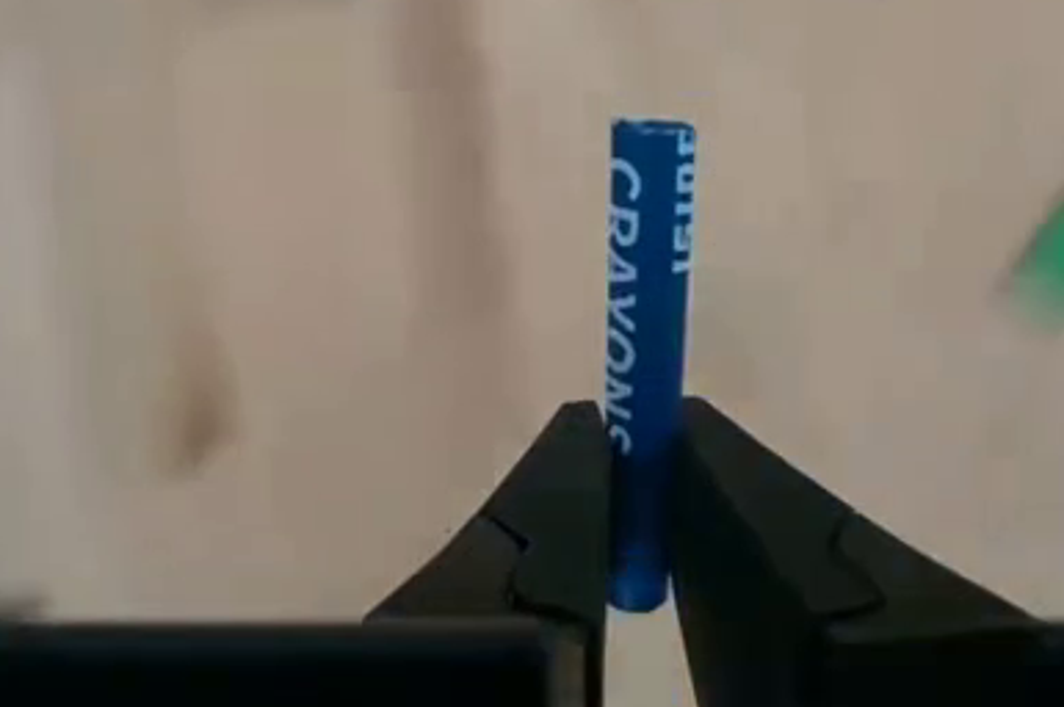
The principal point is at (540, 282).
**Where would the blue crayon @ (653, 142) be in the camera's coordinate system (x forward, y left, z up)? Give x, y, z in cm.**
(8.4, -1.0, 1.3)

